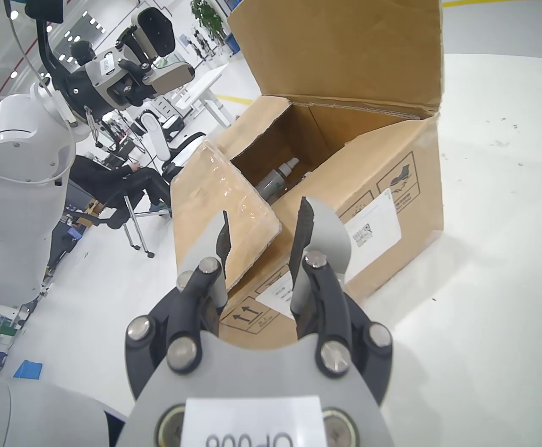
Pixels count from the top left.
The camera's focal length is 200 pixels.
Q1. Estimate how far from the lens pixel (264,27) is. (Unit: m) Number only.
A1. 0.209

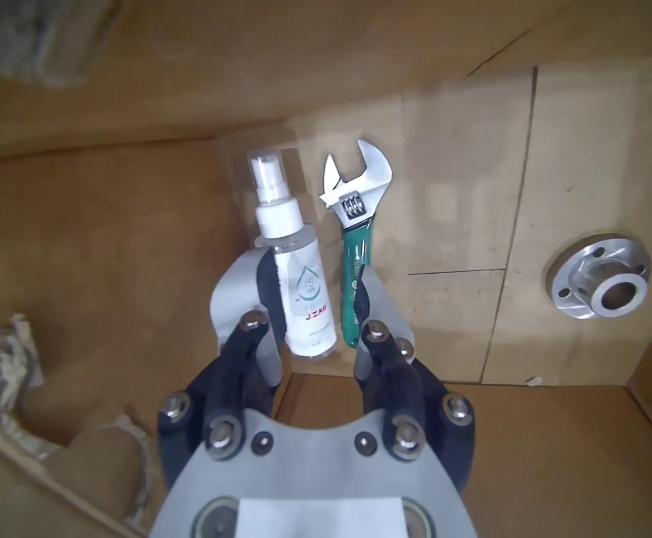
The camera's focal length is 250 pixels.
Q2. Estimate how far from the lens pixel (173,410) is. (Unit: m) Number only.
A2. 0.069

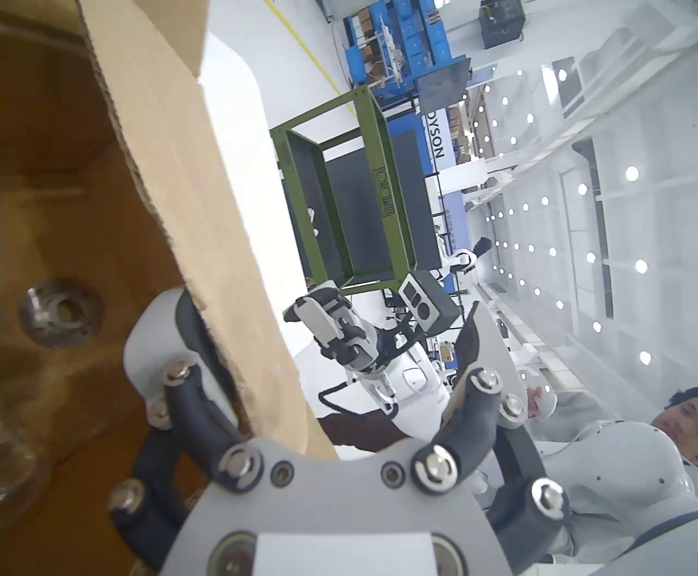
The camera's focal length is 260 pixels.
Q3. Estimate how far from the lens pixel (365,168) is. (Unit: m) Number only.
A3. 1.411

